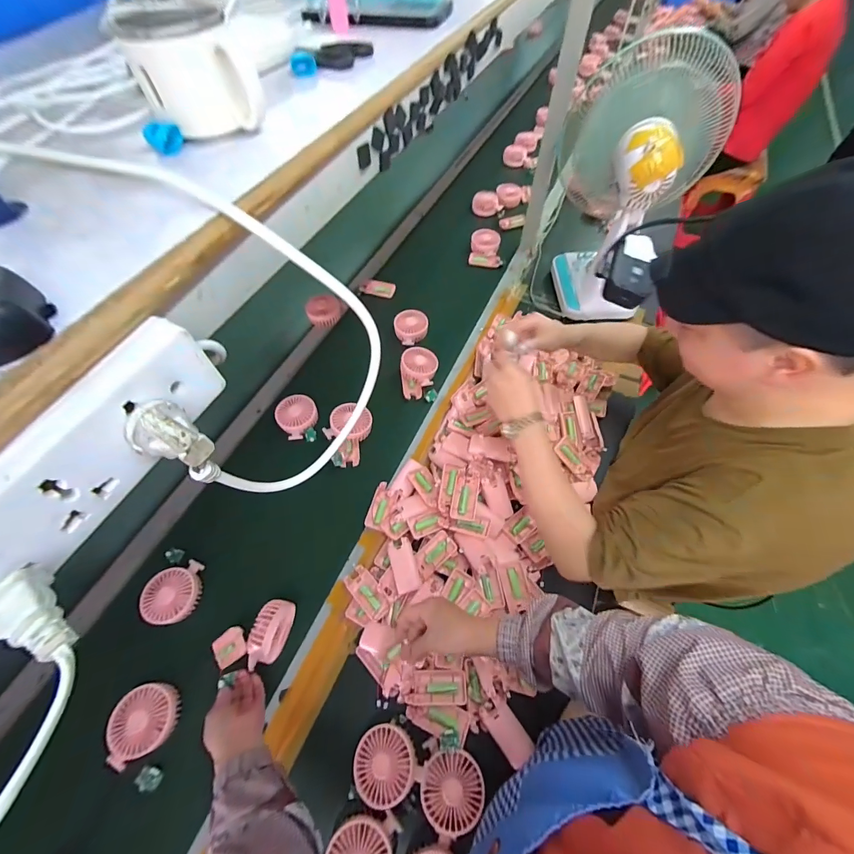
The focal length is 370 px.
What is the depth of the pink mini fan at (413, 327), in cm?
98.0
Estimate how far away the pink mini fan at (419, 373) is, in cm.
88.9
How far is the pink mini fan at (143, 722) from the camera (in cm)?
55.4
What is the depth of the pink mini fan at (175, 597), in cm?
64.7
